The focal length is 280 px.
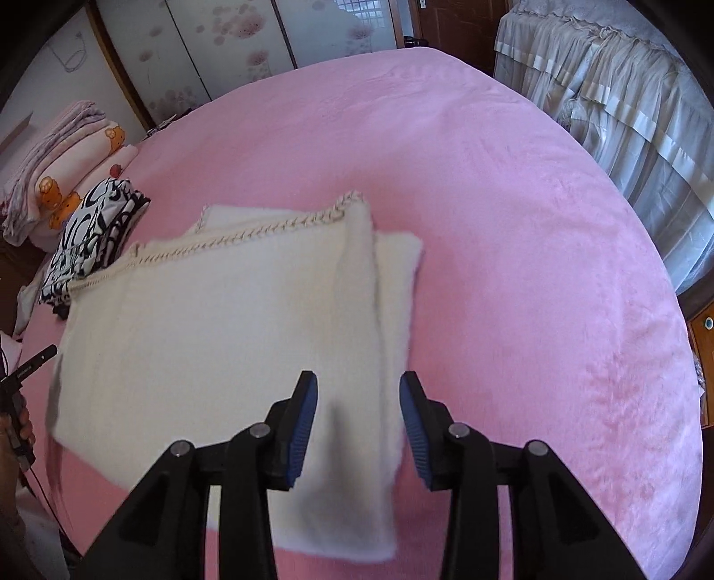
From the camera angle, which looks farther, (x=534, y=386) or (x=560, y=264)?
(x=560, y=264)

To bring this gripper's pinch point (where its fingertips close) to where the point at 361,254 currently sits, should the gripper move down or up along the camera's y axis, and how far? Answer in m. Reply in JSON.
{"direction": "up", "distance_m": 0.076}

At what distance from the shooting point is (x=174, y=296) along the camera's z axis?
0.243 m

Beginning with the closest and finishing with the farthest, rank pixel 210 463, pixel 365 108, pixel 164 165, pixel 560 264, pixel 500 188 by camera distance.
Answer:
pixel 210 463
pixel 560 264
pixel 500 188
pixel 365 108
pixel 164 165

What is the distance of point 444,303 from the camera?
0.608ft

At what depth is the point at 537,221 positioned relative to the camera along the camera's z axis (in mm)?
203

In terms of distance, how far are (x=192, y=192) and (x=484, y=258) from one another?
1.502 feet

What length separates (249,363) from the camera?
0.621 ft

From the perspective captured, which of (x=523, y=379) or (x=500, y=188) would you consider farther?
(x=500, y=188)

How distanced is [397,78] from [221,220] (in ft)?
1.834

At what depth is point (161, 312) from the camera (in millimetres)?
237

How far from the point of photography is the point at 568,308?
0.531 ft

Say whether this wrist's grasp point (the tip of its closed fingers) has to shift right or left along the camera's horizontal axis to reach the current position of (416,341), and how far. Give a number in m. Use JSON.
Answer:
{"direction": "right", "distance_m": 0.038}

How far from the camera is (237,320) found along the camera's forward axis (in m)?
0.210

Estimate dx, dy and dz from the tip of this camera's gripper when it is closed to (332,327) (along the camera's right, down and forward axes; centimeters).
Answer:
(-1.8, -2.3, 5.7)

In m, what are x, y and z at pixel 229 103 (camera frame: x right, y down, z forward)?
(-0.496, -0.790, 0.748)

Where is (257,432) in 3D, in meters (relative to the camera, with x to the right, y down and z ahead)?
(-0.031, 0.038, 0.073)

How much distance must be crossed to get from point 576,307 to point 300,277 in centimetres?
22.2

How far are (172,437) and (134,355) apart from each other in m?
0.113

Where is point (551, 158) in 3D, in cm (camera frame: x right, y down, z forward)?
(24.7, -19.0, 24.3)

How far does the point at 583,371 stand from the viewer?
13.9 centimetres

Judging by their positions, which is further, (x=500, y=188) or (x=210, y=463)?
(x=500, y=188)

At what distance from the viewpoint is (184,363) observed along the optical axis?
20.1 cm

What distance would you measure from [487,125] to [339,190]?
251 mm

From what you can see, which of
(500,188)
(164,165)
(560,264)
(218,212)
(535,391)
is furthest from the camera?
(164,165)

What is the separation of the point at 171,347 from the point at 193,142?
27.23 inches

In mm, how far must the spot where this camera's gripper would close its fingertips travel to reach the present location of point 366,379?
32
